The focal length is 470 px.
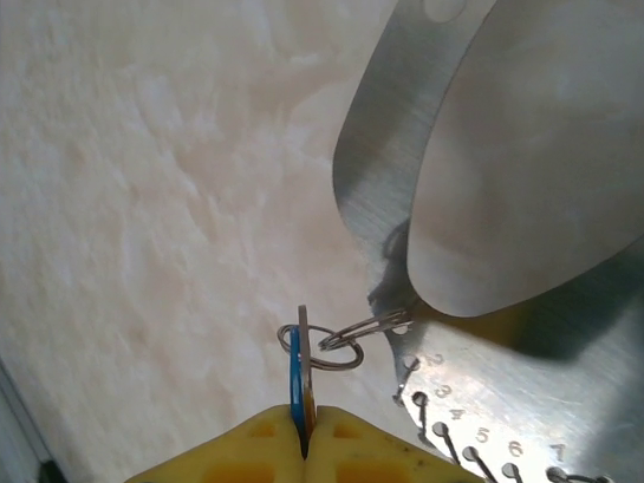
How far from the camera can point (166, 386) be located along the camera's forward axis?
254 millimetres

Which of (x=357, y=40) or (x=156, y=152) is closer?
(x=357, y=40)

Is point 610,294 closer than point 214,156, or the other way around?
point 610,294

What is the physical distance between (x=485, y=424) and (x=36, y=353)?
1.305ft

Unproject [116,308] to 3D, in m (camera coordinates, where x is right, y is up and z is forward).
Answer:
(-0.129, -0.042, 0.284)

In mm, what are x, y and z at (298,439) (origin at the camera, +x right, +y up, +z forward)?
(-4, -33, 76)

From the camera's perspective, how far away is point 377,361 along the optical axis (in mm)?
161

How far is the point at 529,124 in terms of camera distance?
124mm

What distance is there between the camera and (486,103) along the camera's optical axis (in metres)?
0.130

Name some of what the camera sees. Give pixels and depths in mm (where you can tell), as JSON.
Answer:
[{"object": "keys", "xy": [301, 377], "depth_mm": 85}, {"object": "small wire ring", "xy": [324, 350]}, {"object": "table", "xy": [138, 206], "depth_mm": 255}]

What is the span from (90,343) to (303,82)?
24.8cm

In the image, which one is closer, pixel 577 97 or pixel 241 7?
pixel 577 97

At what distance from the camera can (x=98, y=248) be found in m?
0.292

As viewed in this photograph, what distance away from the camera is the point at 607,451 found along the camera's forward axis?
112 millimetres

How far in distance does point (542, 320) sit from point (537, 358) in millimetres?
10

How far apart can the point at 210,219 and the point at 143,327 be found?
0.309 feet

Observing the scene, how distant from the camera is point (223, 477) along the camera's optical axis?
7.0 centimetres

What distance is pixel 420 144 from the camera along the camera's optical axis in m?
0.144
